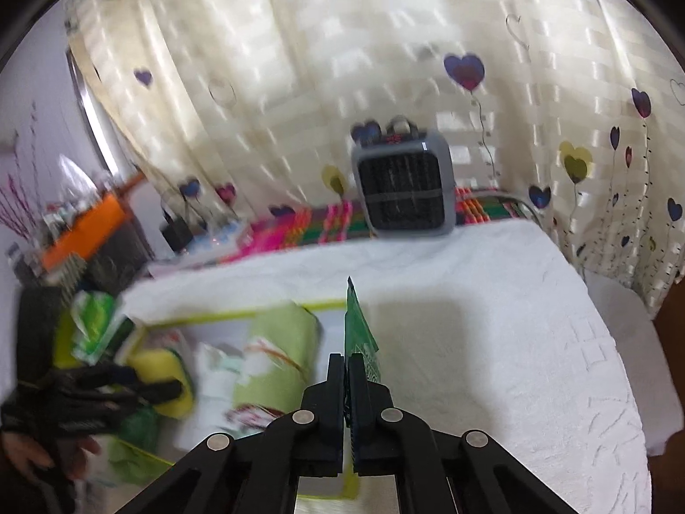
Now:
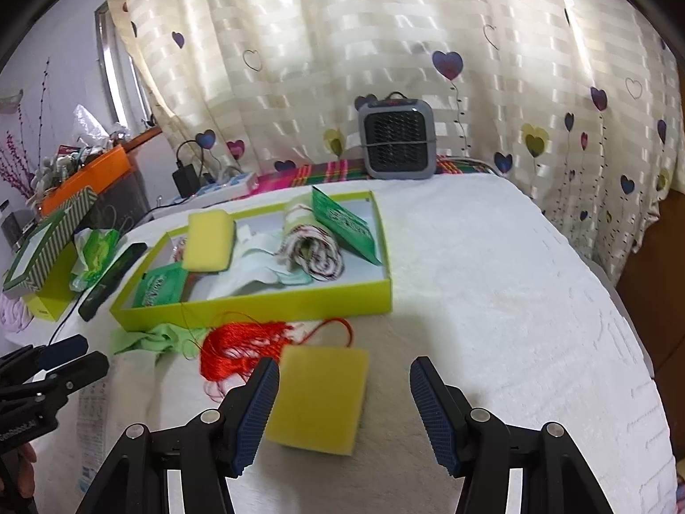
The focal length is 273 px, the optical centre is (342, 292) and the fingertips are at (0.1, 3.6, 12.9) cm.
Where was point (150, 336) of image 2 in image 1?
[136, 461]
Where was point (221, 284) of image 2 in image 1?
[184, 433]
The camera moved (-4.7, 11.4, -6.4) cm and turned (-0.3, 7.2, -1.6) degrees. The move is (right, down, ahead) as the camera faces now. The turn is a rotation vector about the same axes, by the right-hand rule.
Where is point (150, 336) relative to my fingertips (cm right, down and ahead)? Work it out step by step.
Same point in image 1: (136, 461)
Lens distortion: too large to triangulate
Depth: about 20.4 cm
Right of the camera: about -17.8 cm
Down from the camera: about 4.0 cm
From the fingertips = (right, down, depth) - fingertips = (-17.8, 4.0, 20.4) - (0.1, 3.6, 12.9) = (-17.9, 0.4, 7.5) cm
Is that point where the fingertips would close? no
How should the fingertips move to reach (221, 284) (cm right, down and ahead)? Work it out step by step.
Same point in image 1: (184, 433)
Lens distortion: too large to triangulate
Depth: about 22.4 cm
Right of the camera: about -10.7 cm
Down from the camera: about -0.8 cm
From the fingertips = (right, down, depth) - fingertips = (-10.7, -0.8, 22.4) - (0.1, 3.6, 12.9) = (-10.8, -4.4, 9.5) cm
Is that point where the fingertips would close? no
